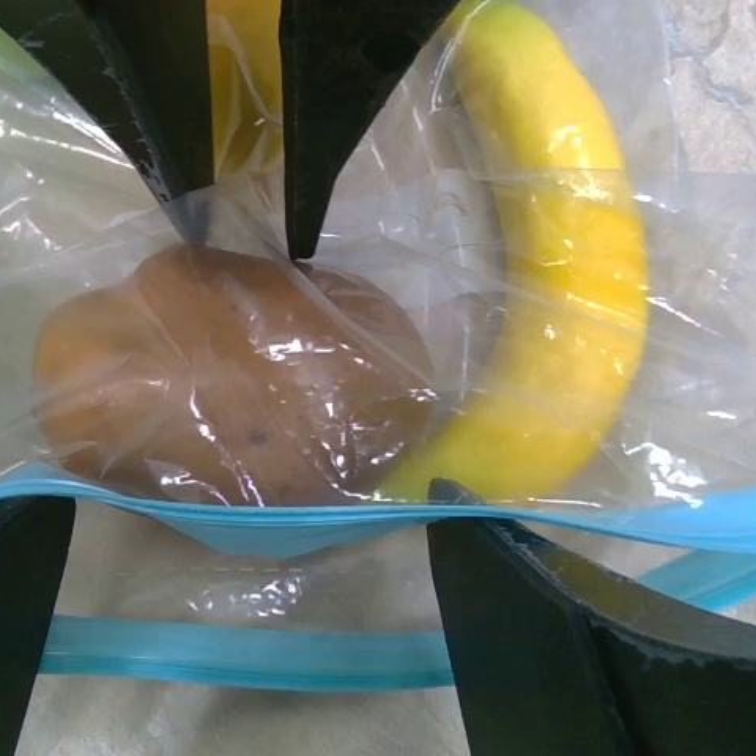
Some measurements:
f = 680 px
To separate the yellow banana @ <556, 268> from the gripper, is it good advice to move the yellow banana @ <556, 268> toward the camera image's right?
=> yes
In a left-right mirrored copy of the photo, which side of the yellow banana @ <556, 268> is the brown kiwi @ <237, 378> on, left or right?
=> right
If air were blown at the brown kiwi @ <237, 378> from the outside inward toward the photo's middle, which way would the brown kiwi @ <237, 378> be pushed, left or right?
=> right
